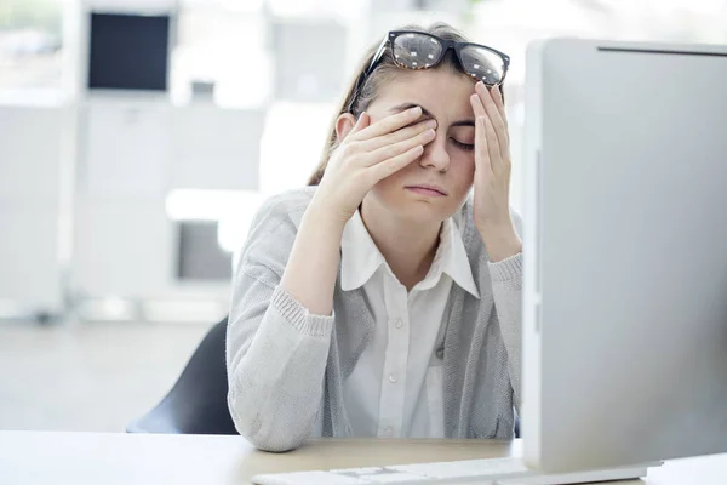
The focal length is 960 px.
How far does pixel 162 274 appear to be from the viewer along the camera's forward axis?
5.32m

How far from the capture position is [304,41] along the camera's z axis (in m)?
5.52

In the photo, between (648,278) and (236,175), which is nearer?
(648,278)

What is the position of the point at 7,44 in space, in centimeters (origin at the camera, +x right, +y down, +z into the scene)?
(-204, -114, 552)

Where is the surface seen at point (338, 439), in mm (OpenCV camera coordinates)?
(-30, 239, 1166)

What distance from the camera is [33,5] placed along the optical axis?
553cm

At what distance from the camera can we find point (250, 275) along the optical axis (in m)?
1.28

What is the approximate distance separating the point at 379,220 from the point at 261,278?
286 mm

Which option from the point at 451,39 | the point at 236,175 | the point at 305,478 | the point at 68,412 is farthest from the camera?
the point at 236,175

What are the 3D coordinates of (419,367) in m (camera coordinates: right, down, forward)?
(0.08, 0.19, 1.43)

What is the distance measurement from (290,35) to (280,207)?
4277 millimetres

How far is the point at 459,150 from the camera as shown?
1.30 metres

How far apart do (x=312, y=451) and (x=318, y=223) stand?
11.1 inches

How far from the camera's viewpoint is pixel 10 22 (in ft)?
18.3

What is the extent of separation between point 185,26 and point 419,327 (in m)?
4.49

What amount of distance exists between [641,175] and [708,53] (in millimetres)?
123

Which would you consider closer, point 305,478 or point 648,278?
point 648,278

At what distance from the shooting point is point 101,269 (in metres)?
5.27

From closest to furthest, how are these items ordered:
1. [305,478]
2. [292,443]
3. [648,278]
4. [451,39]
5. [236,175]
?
[648,278] < [305,478] < [292,443] < [451,39] < [236,175]

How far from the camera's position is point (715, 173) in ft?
2.61

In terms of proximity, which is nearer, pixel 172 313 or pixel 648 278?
pixel 648 278

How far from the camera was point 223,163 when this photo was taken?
210 inches

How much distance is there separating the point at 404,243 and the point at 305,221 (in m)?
0.31
